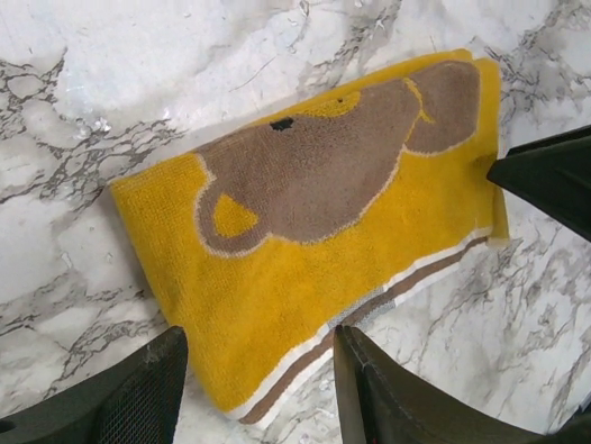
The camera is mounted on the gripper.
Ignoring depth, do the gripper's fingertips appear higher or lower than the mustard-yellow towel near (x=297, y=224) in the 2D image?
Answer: The gripper's fingertips are lower in the 2D image.
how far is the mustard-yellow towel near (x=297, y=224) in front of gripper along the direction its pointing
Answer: Something like 97 millimeters.
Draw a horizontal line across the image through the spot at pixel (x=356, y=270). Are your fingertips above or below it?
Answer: The fingertips appear below the spot at pixel (x=356, y=270) in the image.
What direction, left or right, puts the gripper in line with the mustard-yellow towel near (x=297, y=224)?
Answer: Right, as far as I can tell.
